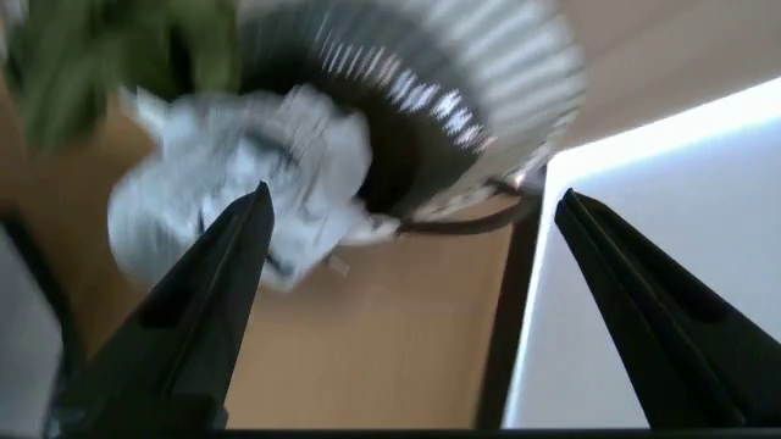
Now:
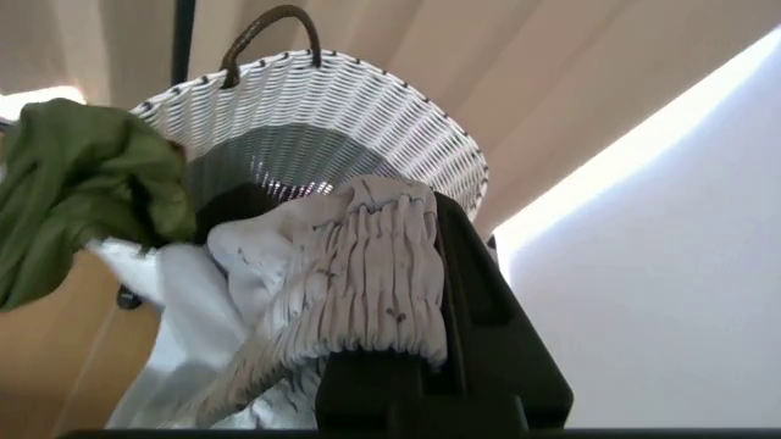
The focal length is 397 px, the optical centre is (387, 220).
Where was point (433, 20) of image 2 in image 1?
out of view
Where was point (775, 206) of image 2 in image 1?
out of view
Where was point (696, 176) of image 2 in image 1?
out of view
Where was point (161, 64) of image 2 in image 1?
out of view
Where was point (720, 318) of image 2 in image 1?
[776, 327]
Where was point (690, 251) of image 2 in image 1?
[774, 250]
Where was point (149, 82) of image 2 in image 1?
out of view
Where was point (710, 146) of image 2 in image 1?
out of view
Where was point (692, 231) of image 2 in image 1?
out of view
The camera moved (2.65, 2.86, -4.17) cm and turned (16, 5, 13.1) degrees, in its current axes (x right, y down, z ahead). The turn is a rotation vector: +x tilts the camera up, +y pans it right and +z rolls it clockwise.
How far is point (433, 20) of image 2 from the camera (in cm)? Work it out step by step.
Same point in image 1: out of view, so can't triangulate
Estimated depth ≈ 68.8 cm
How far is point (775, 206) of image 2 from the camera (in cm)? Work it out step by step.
Same point in image 1: out of view, so can't triangulate
Estimated depth ≈ 52.0 cm
